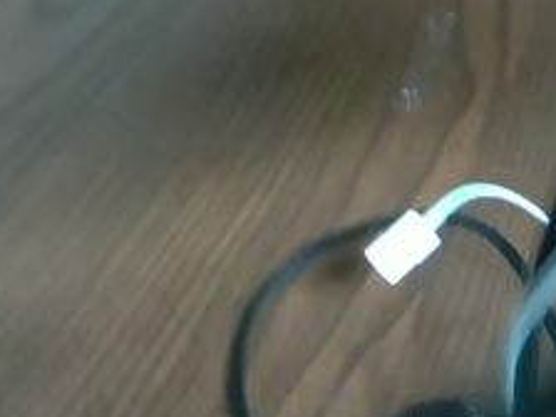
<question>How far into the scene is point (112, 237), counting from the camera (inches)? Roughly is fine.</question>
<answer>That's 14 in.</answer>
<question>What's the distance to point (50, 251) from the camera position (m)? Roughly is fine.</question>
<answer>About 0.36 m.</answer>
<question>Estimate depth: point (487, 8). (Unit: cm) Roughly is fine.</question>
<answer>It's roughly 46 cm from the lens.</answer>
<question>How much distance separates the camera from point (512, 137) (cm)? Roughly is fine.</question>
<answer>That's 40 cm.</answer>
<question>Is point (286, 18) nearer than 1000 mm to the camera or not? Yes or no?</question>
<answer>yes</answer>
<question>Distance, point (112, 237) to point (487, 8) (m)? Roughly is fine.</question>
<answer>0.25 m or so.</answer>
